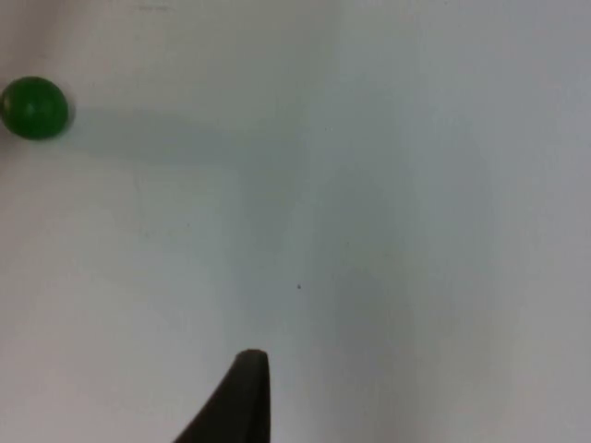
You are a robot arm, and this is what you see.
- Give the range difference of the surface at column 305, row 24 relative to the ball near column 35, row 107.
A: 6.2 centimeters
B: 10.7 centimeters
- A
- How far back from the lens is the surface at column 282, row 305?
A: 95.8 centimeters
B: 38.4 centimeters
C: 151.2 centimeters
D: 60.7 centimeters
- B
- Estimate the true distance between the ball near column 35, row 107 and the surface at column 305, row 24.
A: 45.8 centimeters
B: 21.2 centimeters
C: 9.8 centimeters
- B
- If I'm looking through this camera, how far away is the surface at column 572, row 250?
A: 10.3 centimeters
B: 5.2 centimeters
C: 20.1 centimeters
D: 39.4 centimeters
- D
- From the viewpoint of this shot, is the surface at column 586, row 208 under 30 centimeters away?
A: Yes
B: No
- B
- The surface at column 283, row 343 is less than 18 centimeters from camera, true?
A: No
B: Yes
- A
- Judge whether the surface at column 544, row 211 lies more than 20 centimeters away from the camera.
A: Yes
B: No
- A
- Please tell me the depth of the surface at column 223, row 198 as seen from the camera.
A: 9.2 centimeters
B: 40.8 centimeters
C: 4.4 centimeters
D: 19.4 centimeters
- B
